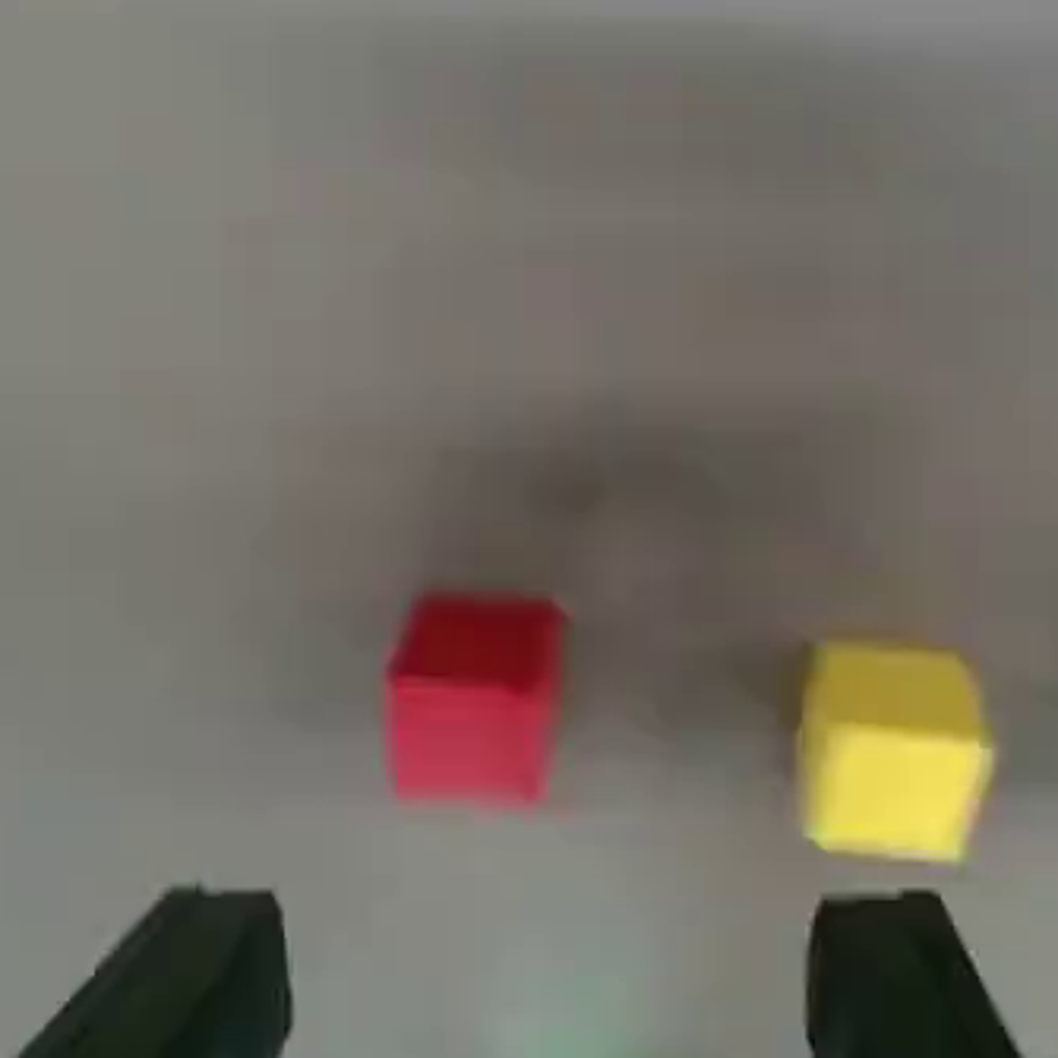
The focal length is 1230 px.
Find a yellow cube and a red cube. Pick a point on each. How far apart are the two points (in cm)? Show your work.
Yellow cube: at (895, 740), depth: about 37.6 cm
Red cube: at (475, 677), depth: about 37.3 cm
Difference in the image plane: about 13.0 cm
Depth difference = 37.6 - 37.3 = 0.3 cm
Straight-line distance = sqrt(difference in the image plane^2 + depth difference^2) = sqrt(13.0^2 + 0.3^2) = 13.0 cm
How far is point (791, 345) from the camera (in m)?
0.363
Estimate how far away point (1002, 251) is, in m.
0.346
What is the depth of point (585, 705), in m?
0.432
